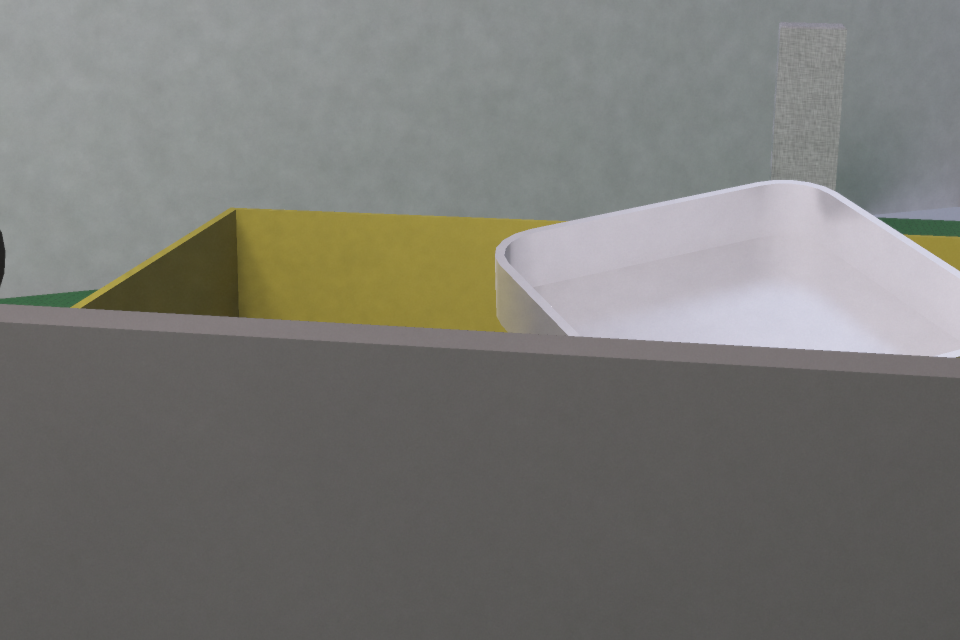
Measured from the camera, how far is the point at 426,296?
3.632 feet

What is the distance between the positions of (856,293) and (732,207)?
0.328 ft

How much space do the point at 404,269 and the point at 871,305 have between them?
0.345 meters

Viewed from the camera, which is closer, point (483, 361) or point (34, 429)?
point (483, 361)

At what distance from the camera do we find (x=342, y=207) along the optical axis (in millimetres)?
4498

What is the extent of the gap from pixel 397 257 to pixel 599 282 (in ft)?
0.673

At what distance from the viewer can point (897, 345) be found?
86.9 cm

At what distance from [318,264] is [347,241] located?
0.028m

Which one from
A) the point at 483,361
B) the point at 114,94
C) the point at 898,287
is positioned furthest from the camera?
the point at 114,94

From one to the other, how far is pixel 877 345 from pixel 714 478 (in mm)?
465

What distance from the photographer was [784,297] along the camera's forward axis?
36.32 inches

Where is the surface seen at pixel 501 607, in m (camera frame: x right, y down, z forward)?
(0.006, 0.084, 0.453)

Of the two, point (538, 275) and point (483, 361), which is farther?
point (538, 275)

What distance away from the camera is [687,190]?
5.035 meters

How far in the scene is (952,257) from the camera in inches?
41.26

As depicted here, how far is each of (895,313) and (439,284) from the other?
0.338 m

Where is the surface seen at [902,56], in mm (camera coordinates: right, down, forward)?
(1448, -903, 5309)

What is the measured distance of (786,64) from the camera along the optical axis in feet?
11.336

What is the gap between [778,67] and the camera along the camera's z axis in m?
3.460

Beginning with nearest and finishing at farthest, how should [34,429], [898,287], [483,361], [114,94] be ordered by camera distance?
1. [483,361]
2. [34,429]
3. [898,287]
4. [114,94]

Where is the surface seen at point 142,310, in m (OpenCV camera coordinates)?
(-0.203, -0.006, 0.930)

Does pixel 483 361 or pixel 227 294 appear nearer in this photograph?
pixel 483 361

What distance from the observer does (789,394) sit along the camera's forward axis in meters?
0.423
